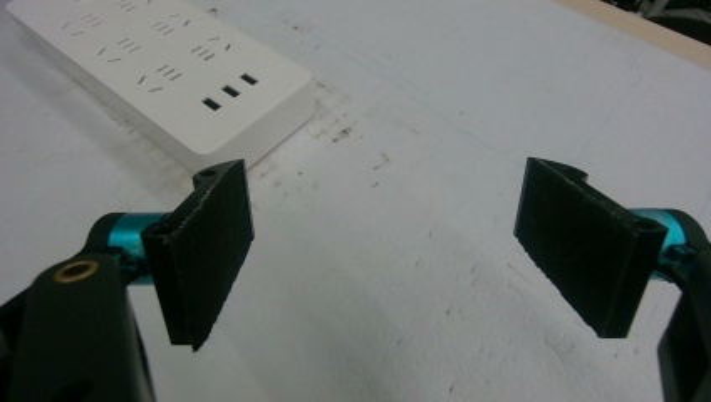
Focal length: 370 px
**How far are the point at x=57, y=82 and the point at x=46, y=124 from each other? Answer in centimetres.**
4.2 centimetres or so.

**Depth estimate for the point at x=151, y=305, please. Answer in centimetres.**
I'd estimate 17.0 centimetres.

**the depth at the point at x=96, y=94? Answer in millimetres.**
Somewhere near 241 millimetres.

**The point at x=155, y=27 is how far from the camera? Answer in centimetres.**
It's about 24.1 centimetres away.

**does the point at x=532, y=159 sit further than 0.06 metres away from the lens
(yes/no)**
yes

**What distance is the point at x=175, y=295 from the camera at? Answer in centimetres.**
The depth is 7.3 centimetres.

